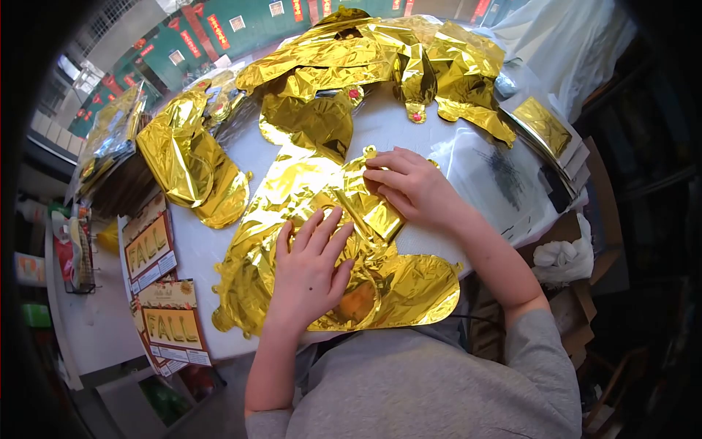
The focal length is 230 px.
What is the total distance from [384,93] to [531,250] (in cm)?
64.4

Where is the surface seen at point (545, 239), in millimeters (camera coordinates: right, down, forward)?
(599, 19, 539)

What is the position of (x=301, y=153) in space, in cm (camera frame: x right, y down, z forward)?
(-9.3, -13.0, 34.5)

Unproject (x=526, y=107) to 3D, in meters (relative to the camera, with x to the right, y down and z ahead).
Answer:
(0.380, -0.285, 0.344)

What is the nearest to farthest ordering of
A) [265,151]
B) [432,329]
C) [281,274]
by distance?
[281,274]
[265,151]
[432,329]

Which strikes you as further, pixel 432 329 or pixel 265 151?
pixel 432 329

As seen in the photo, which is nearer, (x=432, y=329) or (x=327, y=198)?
(x=327, y=198)

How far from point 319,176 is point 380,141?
12.0 centimetres

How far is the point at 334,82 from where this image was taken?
1.010 feet

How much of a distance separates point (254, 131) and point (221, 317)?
1.082ft

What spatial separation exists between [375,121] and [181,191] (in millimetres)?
363

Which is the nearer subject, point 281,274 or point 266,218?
point 281,274

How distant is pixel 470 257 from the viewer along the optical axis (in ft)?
1.02

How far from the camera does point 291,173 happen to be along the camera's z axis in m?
0.34

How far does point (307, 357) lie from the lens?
44.2 centimetres

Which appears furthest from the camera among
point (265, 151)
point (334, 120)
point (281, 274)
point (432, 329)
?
point (432, 329)

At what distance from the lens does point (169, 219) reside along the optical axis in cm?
31.6

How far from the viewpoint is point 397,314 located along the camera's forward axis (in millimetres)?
319

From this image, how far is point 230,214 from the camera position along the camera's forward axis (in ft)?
1.07

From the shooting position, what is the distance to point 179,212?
1.071ft

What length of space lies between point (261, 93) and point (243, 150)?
114 millimetres

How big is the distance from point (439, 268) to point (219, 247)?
0.36 meters

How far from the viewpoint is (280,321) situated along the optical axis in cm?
25.2
